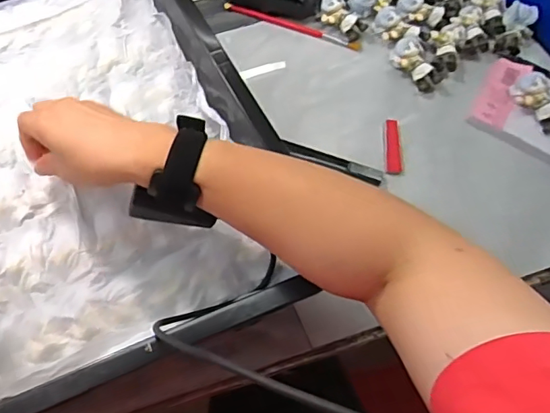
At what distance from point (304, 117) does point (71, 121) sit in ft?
0.88

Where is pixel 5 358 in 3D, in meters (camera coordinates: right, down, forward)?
(-0.200, 0.114, 0.338)

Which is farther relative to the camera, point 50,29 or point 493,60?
point 493,60

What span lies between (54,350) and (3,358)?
3.8 cm

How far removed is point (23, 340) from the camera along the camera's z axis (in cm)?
35.7

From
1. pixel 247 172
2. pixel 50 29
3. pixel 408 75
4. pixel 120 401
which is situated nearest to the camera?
pixel 247 172

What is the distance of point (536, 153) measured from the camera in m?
0.53

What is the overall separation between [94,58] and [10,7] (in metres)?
0.11

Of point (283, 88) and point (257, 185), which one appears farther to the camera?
point (283, 88)

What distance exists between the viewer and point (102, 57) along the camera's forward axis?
0.48 metres

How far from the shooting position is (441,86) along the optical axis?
563 millimetres

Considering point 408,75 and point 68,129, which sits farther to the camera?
point 408,75

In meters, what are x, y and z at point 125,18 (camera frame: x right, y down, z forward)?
(-0.159, -0.199, 0.503)

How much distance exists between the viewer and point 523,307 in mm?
301

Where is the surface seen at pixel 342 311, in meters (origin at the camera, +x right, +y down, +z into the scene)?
(0.053, 0.092, 0.467)

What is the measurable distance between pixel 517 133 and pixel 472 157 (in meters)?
0.04

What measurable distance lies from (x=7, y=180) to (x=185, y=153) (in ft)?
0.63

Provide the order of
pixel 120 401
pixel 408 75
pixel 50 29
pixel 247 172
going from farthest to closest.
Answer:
pixel 408 75
pixel 50 29
pixel 120 401
pixel 247 172

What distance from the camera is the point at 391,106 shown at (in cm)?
55.2

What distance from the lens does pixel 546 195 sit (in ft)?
1.73

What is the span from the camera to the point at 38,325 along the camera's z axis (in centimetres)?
35.9

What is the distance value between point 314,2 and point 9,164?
0.38 metres

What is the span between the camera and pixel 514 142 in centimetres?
54.0
